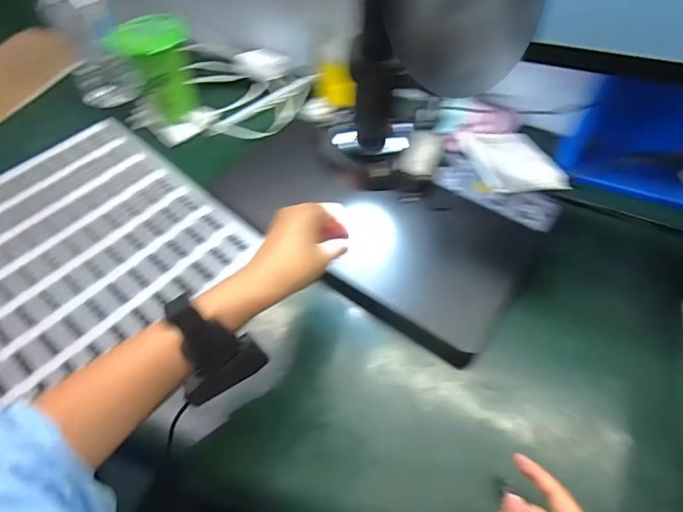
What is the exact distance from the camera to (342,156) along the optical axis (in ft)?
1.352

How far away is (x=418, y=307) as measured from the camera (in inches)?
19.52

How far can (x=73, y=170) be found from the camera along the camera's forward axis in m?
0.581

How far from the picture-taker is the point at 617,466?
39.0cm

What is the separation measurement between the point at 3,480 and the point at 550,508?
14.49 inches

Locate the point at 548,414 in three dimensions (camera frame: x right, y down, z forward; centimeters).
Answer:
(19.7, 15.1, 42.2)

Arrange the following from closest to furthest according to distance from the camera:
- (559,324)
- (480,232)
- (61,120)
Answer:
(559,324), (480,232), (61,120)

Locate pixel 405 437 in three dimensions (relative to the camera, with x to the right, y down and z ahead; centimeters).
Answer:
(6.0, 16.8, 41.1)

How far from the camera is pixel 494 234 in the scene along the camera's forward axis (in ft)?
1.714

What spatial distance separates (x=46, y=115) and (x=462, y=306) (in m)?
0.713

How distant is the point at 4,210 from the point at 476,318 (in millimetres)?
576

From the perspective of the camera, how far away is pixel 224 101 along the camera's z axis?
26.52 inches

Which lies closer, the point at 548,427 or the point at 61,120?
the point at 548,427

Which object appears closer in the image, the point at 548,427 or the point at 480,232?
the point at 548,427

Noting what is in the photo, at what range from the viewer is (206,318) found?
0.324 m

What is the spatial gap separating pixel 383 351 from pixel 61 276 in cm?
36.1

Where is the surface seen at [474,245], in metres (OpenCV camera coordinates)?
(0.157, -0.012, 0.525)

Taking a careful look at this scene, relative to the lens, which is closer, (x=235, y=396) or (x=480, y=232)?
(x=235, y=396)

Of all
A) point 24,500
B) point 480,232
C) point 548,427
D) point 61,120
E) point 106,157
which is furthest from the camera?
point 61,120

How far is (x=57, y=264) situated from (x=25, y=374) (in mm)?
131

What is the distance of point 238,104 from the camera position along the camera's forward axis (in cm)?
67.0

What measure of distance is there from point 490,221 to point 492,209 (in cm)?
1.5

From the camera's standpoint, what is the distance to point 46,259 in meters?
0.508
